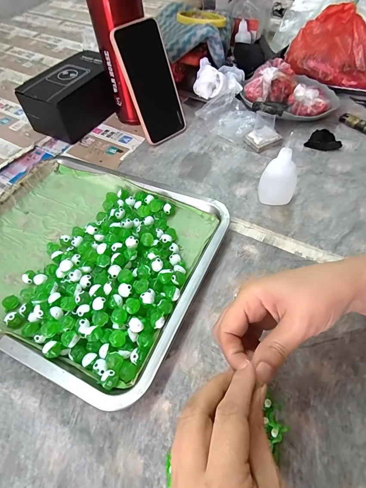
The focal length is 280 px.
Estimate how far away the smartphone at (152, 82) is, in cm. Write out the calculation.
Edge pixels: (129, 22), (169, 139)
Actual size parallel to the image plane ~ 19.2 cm
Size in pixels = sqrt((169 - 129)**2 + (139 - 22)**2) = 124 px
Distance = focal length * actual size / size in pixels = 280 * 19.2 / 124 = 43.4 cm
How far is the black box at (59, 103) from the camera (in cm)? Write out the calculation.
Edge pixels: (28, 120), (108, 78)
Actual size parallel to the image plane ~ 16.4 cm
Size in pixels = sqrt((108 - 28)**2 + (120 - 78)**2) = 90 px
Distance = focal length * actual size / size in pixels = 280 * 16.4 / 90 = 51.0 cm
